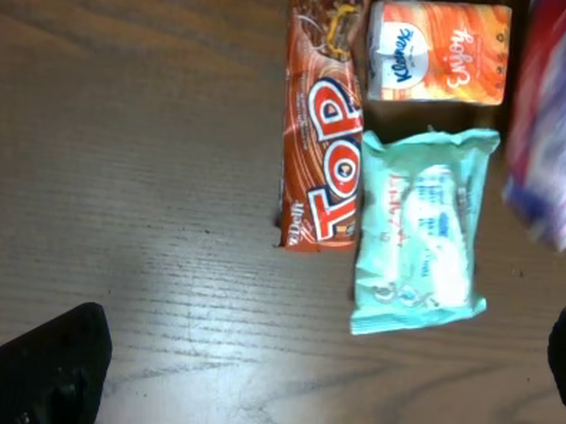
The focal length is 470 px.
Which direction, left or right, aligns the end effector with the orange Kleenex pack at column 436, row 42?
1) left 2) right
2) right
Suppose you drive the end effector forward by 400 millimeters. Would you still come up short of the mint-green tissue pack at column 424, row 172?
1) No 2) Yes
1) No
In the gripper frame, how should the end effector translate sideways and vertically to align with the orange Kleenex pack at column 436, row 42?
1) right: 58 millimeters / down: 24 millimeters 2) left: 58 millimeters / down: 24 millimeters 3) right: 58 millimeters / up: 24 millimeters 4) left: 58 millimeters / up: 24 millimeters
3) right: 58 millimeters / up: 24 millimeters
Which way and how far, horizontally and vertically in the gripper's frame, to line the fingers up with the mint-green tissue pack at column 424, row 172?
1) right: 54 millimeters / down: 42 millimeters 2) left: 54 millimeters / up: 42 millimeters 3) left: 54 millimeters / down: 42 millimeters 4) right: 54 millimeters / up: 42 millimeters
1) right: 54 millimeters / down: 42 millimeters
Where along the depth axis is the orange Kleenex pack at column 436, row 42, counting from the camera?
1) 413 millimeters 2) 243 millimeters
2) 243 millimeters
